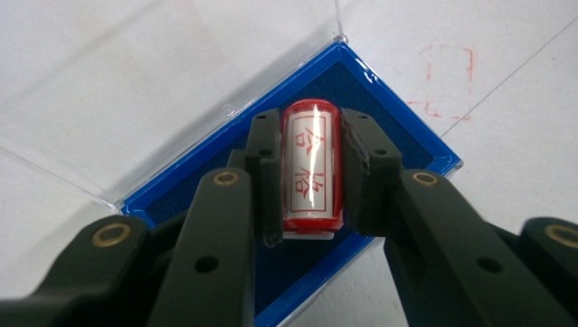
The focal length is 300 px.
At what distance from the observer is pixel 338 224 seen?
0.102 meters

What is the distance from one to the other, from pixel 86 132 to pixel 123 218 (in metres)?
0.116

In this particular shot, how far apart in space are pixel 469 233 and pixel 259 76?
5.13 inches

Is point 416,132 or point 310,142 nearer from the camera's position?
point 310,142

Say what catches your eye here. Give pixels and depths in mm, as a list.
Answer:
- red stamp [310,166]: 102 mm

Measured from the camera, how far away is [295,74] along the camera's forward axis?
143mm

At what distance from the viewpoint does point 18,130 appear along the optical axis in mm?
156

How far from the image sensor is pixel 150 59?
0.165 metres

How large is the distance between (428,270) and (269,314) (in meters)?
0.080

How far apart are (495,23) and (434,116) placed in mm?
70

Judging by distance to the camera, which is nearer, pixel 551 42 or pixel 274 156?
pixel 274 156

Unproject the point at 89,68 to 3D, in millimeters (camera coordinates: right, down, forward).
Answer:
(-112, -53, 164)

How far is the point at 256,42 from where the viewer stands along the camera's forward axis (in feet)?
0.548

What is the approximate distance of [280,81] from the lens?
14.3 cm

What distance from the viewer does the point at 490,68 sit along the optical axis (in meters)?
0.161

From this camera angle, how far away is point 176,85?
0.162 metres

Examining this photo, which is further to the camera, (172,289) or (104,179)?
(104,179)

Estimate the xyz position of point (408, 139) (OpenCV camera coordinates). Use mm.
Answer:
(55, -11, 137)
